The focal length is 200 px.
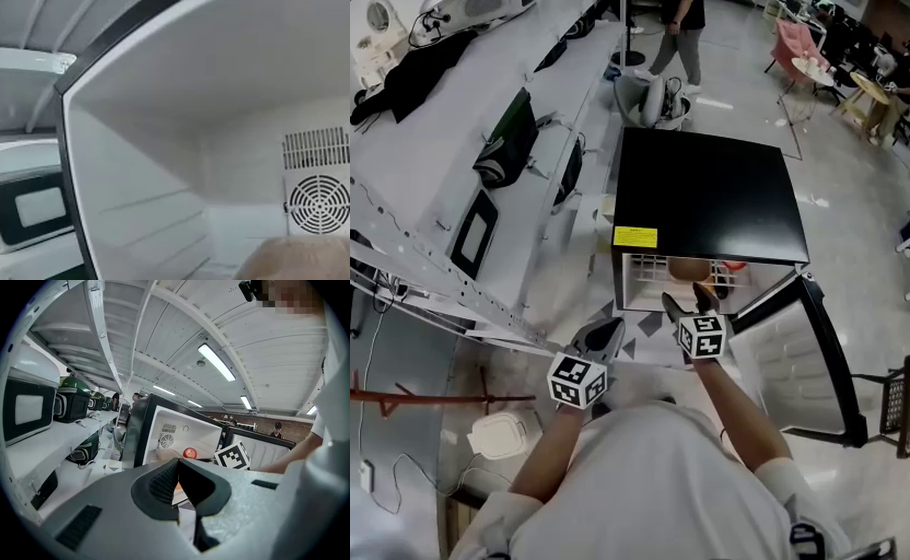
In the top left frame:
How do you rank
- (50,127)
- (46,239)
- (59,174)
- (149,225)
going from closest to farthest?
(149,225) → (46,239) → (59,174) → (50,127)

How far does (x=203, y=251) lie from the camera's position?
0.915 feet

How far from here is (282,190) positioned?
246 mm

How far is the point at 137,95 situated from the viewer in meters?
0.20

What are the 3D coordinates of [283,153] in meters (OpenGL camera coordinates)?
(0.146, -0.012, -0.252)

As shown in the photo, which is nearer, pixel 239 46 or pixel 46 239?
pixel 239 46

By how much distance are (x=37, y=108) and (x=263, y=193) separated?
2.486 ft

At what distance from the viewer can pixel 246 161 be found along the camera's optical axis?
28.3cm

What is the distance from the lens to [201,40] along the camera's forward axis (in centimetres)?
12.9

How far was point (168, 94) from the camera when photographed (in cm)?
20.1

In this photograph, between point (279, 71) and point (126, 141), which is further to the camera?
point (126, 141)

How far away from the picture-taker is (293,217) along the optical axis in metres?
0.23

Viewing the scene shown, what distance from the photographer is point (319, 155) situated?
221 millimetres

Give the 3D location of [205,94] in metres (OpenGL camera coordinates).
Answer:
(0.030, 0.047, -0.210)

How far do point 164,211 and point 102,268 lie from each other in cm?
10.2

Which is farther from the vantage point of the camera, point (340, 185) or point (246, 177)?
point (246, 177)

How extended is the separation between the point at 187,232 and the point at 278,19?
25.9cm

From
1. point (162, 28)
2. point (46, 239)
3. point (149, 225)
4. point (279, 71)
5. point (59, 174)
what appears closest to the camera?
point (162, 28)

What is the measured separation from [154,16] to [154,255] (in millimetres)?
223

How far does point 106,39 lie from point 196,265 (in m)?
0.29

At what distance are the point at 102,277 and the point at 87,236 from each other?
0.141ft

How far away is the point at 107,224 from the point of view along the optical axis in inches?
7.23

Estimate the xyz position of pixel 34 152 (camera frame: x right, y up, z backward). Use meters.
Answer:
(-0.376, -0.013, -0.514)
